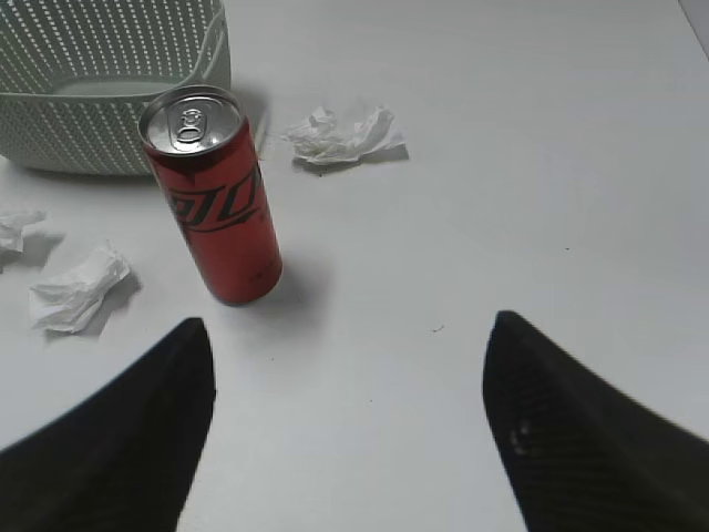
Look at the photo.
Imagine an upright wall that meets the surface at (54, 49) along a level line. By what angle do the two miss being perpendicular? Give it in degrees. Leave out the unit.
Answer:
83
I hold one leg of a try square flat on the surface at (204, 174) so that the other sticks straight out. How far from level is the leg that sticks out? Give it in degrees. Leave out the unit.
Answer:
3
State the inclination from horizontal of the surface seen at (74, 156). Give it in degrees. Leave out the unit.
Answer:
81
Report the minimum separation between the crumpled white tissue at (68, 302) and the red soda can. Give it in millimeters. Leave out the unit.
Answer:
58
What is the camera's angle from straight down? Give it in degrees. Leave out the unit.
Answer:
35
